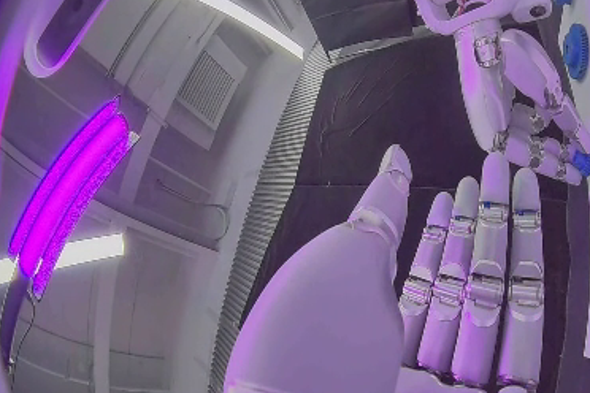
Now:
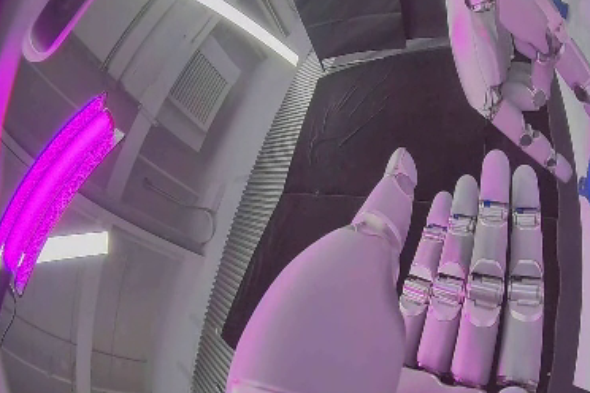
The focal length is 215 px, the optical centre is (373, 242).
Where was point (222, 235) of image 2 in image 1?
[236, 230]
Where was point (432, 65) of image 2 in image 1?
[438, 52]
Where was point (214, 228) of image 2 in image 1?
[228, 224]
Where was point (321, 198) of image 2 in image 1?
[333, 189]
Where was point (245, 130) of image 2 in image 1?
[254, 126]
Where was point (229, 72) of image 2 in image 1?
[235, 69]
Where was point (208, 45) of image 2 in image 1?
[213, 44]
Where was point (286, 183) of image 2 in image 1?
[297, 175]
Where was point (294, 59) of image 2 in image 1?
[300, 52]
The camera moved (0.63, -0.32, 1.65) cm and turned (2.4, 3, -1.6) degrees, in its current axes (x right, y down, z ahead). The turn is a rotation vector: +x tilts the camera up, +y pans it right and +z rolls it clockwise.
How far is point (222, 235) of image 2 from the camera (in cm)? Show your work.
Match in image 1: (236, 230)
Lens distortion: too large to triangulate
Depth by eye ~ 133.4 cm
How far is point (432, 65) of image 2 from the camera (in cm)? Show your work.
Match in image 1: (438, 52)
Lens distortion: too large to triangulate
Depth by eye ~ 98.6 cm
